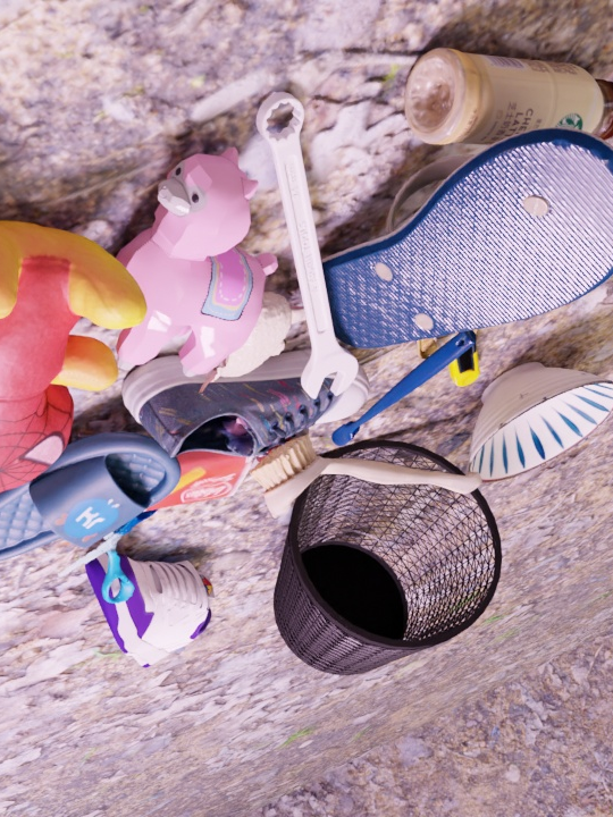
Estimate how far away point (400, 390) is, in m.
0.869
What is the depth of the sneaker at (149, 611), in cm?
110.4
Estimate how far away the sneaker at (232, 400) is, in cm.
85.8
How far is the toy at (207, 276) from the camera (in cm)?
67.2
